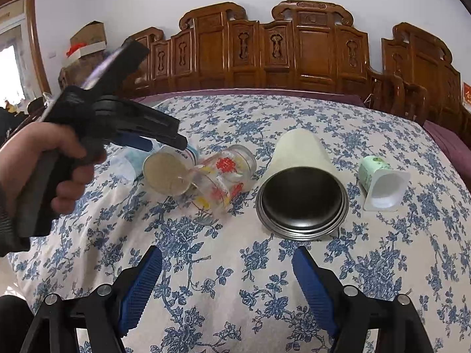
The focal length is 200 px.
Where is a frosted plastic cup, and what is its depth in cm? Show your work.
Position in the image: (225, 173)
Edge pixels: (200, 163), (233, 198)
Apparent size = sqrt((233 - 200)^2 + (198 - 163)^2) = 48 px
Real size ≈ 5.4 cm
Distance = focal length * real size / apparent size = 200 * 5.4 / 48 = 22.5 cm
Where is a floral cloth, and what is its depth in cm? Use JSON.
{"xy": [227, 328], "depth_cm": 14.9}
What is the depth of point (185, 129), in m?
0.476
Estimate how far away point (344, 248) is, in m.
0.191
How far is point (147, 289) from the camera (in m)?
0.093
